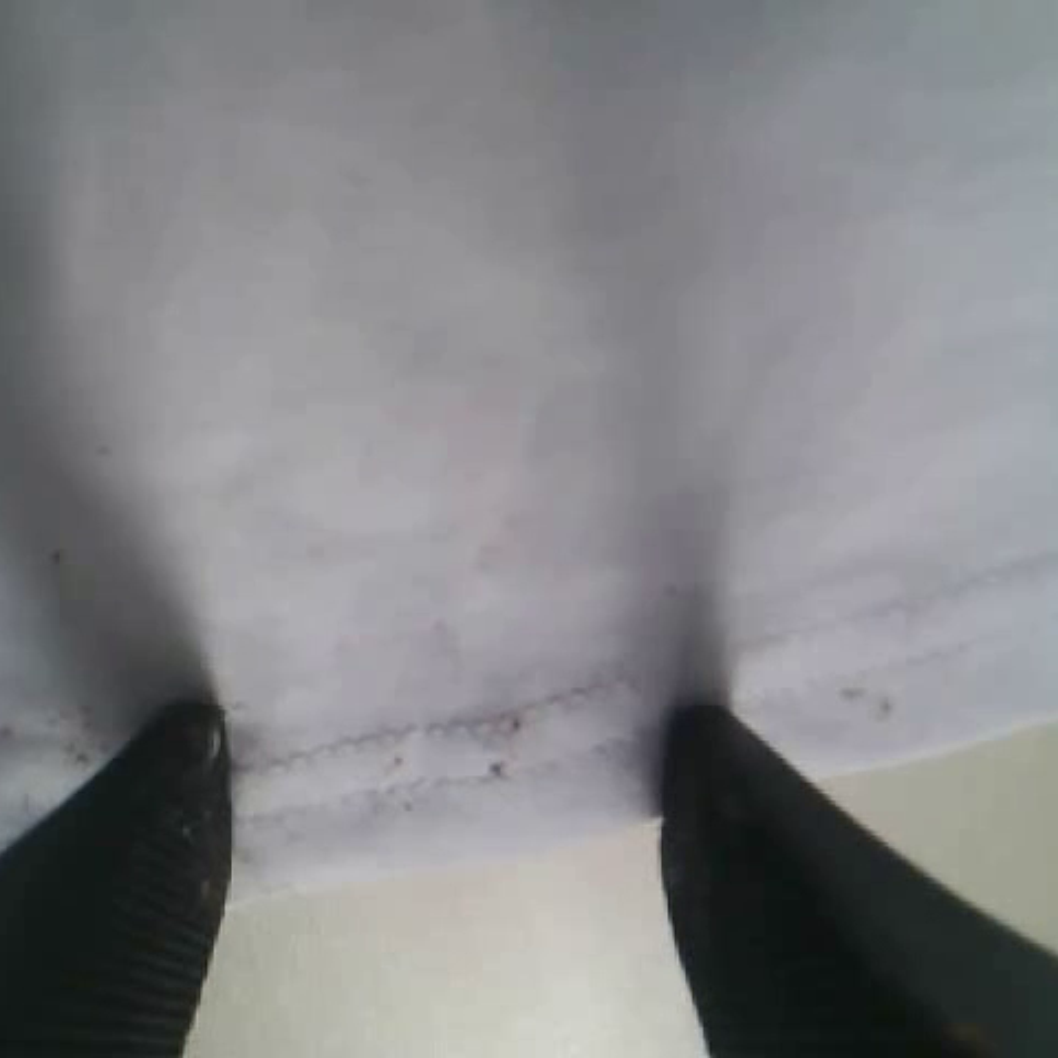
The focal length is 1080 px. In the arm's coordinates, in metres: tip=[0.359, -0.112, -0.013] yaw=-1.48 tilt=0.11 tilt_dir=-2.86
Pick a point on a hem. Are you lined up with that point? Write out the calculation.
Hem: pixel (404, 770)
Spot straight below the gripper: (440, 774)
Offset right in the image ≈ -0.004 m
Offset up in the image ≈ 0.000 m
Image right, in the arm's axes = (cos(yaw), sin(yaw)) = (cos(-1.48), sin(-1.48)) = (0.091, -0.996)
Image up, in the arm's axes = (-sin(yaw), cos(yaw)) = (0.996, 0.091)
Move = offset right × image right + offset up × image up = -0.004 × (0.091, -0.996) + 0.000 × (0.996, 0.091) = (0.000, 0.004) m
New position = tip + move = (0.359, -0.112) + (0.000, 0.004) = (0.359, -0.108) m
Distance to move = √(0.000² + 0.004²) = 0.004 m
Lined up (within 0.02 m)? 0.004 < 0.02, so yes
